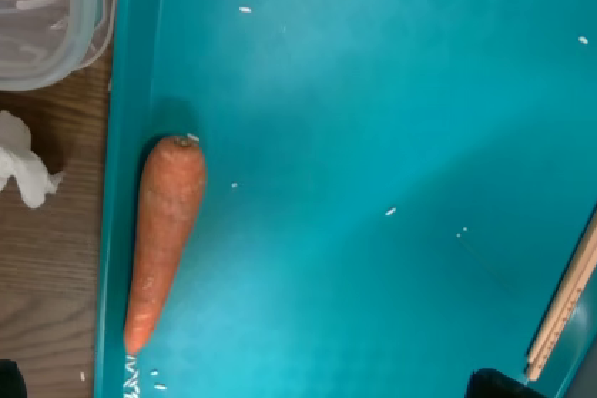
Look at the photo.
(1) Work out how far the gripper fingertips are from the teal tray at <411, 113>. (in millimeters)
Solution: 185
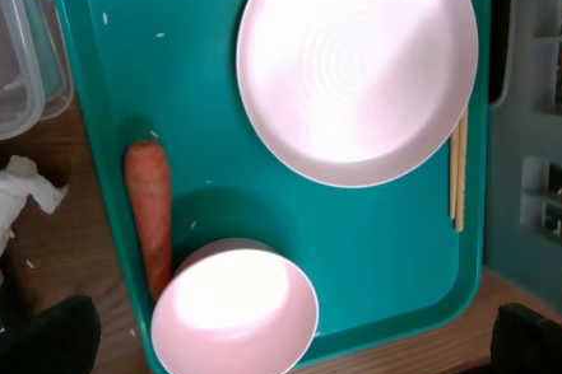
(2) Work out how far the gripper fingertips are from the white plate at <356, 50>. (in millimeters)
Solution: 250
